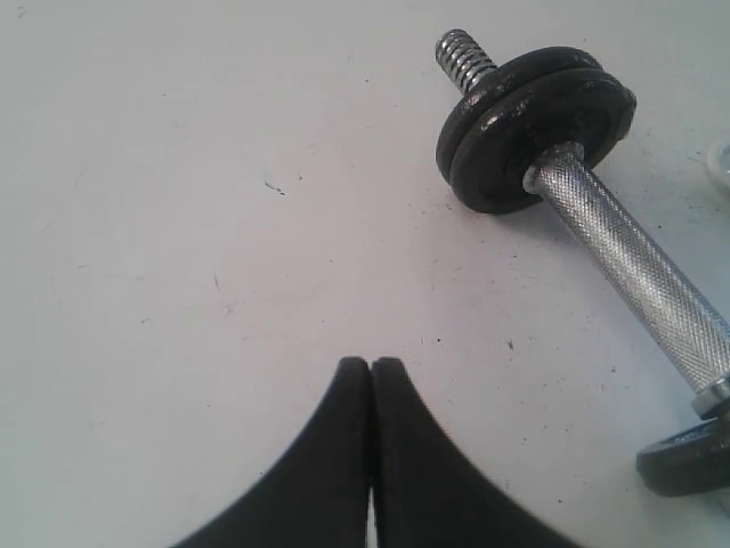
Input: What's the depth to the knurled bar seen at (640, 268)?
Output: It's 9 inches away.
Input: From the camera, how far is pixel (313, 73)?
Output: I'd estimate 15 inches.
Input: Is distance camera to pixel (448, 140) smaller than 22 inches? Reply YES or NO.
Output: YES
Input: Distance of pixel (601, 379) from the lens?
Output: Its depth is about 10 inches.
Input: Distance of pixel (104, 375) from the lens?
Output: Its depth is about 9 inches.
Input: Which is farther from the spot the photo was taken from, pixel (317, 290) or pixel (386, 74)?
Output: My answer is pixel (386, 74).
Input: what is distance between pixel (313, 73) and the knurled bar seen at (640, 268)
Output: Around 10 inches, point to point.
